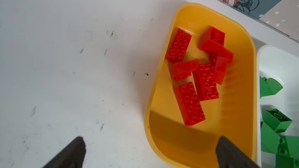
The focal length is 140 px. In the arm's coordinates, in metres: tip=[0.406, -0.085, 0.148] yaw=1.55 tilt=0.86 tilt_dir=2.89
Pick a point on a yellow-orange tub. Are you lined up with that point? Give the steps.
Yellow-orange tub: at (187, 148)
Where the gripper would land if lowered vertically: (126, 130)
Error right in the picture ≈ 0.102 m
Error up in the picture ≈ -0.028 m
Picture right, in the arm's axes = (cos(yaw), sin(yaw)) = (cos(1.55), sin(1.55)) = (0.021, 1.000)
Picture up, in the arm's axes = (-sin(yaw), cos(yaw)) = (-1.000, 0.021)
Move = error right * picture right + error up * picture up = 0.102 * (0.021, 1.000) + (-0.028) * (-1.000, 0.021) = (0.030, 0.101) m
Goal = tip + move = (0.406, -0.085) + (0.030, 0.101) = (0.436, 0.016) m
Distance to move = sqrt(0.030^2 + 0.101^2) = 0.105 m
Lined up (within 0.02 m)? 0.105 >= 0.02, so no
